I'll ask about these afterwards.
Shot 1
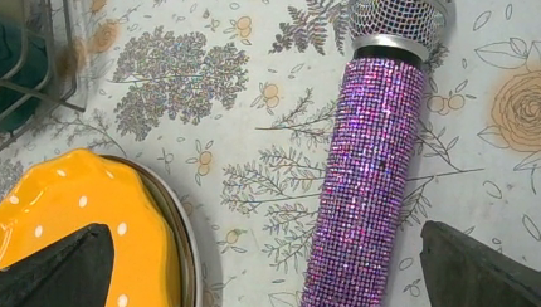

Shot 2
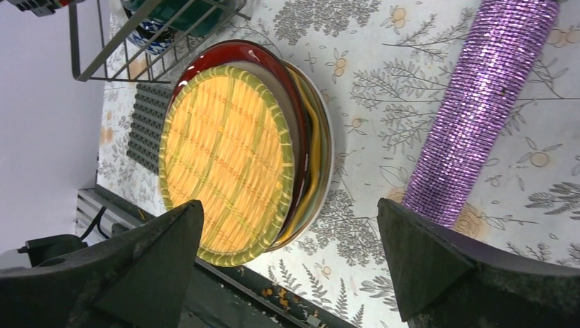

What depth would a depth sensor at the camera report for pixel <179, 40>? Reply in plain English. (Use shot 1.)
401mm, roughly.

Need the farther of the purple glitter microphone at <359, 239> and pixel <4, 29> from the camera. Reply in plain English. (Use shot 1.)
My answer is pixel <4, 29>.

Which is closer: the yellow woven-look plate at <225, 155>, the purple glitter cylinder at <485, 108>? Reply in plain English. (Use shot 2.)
It looks like the purple glitter cylinder is nearer.

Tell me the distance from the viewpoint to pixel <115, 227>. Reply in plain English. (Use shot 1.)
Pixel <115, 227> sits about 336mm away.

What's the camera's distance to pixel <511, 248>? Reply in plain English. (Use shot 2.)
About 201mm.

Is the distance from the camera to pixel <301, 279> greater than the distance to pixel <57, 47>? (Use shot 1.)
no

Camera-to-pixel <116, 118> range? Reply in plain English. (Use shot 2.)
It's 574mm away.

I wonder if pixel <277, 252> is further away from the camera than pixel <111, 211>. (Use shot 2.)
no

